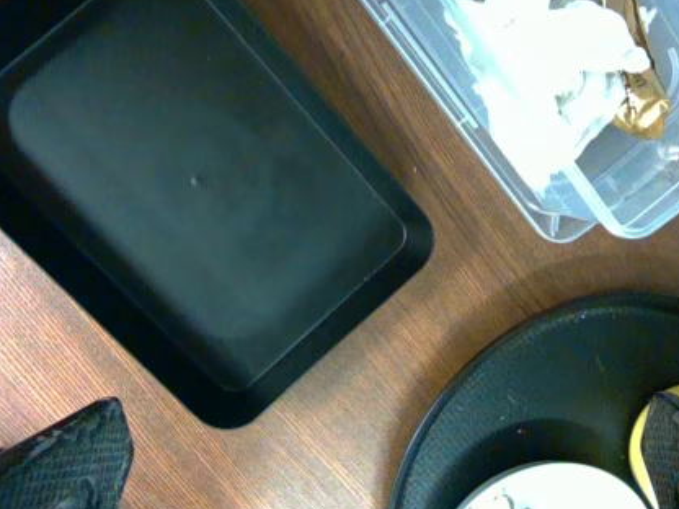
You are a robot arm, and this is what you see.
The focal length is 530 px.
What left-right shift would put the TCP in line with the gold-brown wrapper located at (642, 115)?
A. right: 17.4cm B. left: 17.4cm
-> A
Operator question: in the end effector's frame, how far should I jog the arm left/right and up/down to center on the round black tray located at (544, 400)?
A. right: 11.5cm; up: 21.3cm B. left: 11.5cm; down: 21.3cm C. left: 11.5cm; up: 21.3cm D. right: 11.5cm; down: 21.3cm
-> D
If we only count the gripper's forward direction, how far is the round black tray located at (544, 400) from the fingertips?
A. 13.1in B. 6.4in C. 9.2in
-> C
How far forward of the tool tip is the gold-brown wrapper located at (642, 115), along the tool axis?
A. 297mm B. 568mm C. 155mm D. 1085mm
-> A
